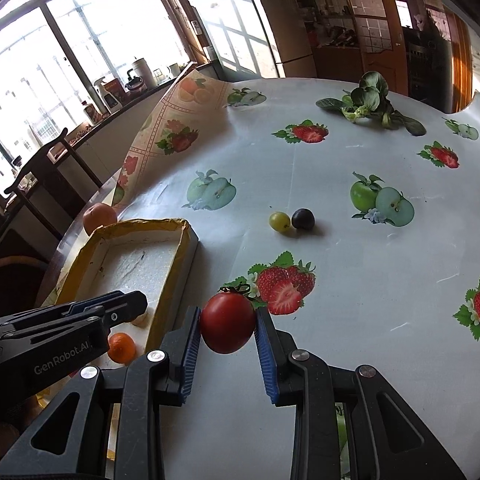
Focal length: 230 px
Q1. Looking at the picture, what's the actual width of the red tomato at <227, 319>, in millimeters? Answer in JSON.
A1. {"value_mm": 28}

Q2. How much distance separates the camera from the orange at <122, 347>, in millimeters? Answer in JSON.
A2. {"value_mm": 213}

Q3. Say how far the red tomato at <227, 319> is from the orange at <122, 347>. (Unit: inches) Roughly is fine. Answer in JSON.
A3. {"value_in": 7}

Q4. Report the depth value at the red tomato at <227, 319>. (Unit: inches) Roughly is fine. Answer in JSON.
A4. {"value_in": 4}

